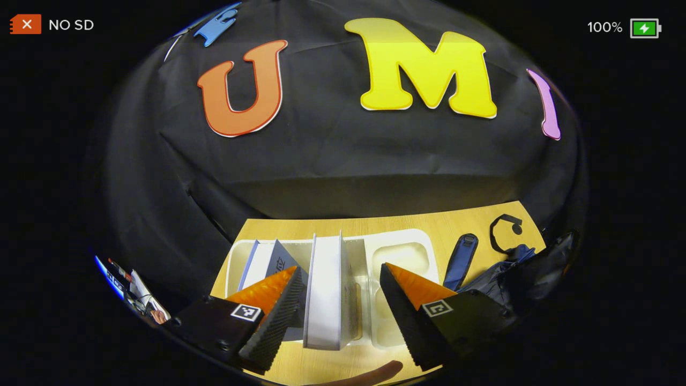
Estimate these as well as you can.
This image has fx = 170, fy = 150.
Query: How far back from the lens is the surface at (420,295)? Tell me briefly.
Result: The depth is 8.1 centimetres.
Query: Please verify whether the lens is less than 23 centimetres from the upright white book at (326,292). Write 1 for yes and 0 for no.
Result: 1
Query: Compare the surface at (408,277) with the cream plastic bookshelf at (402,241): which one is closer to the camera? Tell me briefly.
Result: The nearer one is the surface at (408,277).
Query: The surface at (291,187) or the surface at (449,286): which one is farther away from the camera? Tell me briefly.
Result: The surface at (291,187), by depth.
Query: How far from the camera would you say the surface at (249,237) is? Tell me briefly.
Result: About 48.2 centimetres.
